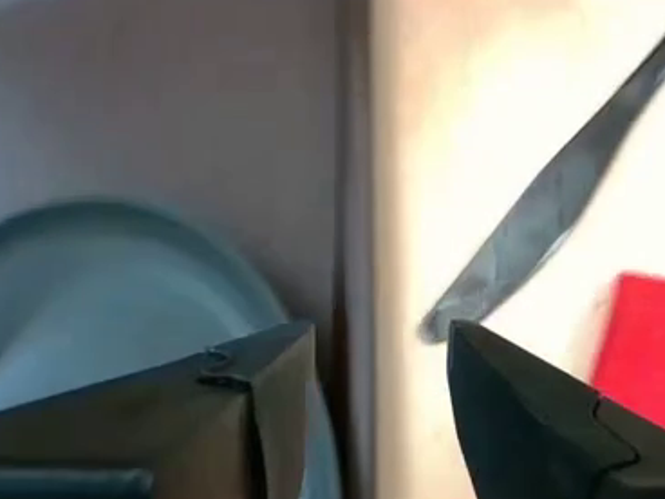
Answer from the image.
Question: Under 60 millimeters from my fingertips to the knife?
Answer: no

